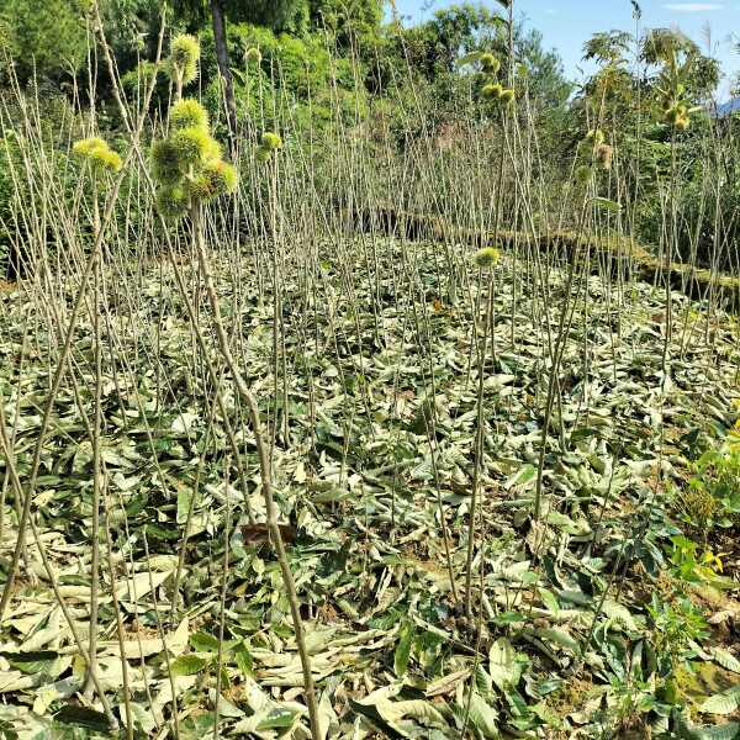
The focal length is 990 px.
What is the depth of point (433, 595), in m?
2.114
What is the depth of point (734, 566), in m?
2.350
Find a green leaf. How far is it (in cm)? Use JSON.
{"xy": [403, 649], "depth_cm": 193.0}
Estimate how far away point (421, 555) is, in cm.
226.9
